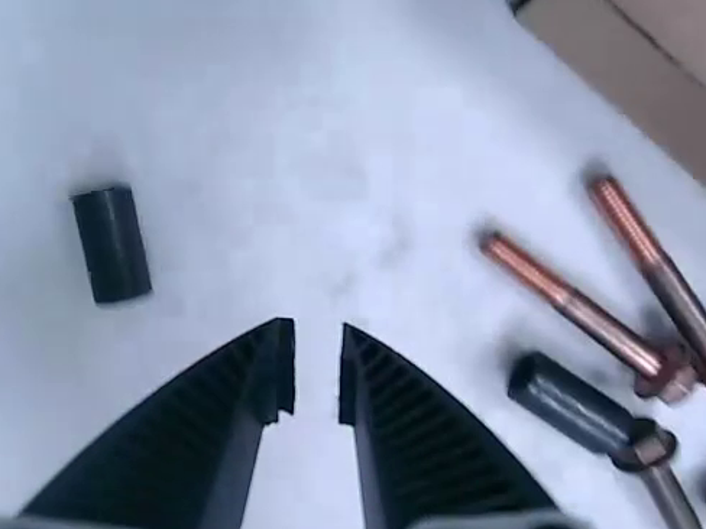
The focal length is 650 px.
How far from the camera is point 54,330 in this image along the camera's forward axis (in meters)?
0.205

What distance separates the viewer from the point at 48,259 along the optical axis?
7.92 inches

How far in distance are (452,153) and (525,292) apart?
49mm

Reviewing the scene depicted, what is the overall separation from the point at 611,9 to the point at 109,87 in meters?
0.138

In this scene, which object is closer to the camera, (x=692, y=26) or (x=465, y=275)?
(x=692, y=26)

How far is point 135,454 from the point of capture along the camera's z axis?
9.4 centimetres

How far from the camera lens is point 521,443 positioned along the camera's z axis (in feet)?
0.702

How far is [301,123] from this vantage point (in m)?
0.195

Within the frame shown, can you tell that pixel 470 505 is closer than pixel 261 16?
Yes

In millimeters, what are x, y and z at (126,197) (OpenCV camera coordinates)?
(-66, -20, 189)

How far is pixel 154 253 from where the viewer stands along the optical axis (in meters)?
0.201

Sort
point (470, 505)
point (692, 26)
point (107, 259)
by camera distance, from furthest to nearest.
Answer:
point (107, 259) → point (692, 26) → point (470, 505)

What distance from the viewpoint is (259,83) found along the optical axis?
0.192m

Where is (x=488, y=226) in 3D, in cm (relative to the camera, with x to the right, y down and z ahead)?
(4.1, -1.2, 20.1)

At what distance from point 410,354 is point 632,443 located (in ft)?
0.228

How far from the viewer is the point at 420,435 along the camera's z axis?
4.01 inches

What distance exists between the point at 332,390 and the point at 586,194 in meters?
0.100

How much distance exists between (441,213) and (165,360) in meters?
0.099

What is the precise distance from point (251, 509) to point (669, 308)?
0.145 metres

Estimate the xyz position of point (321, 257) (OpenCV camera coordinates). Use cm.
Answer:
(-1.0, -0.2, 20.2)

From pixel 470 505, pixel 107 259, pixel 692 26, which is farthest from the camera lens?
pixel 107 259

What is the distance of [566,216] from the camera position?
20.1 centimetres

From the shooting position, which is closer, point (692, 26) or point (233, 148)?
point (692, 26)
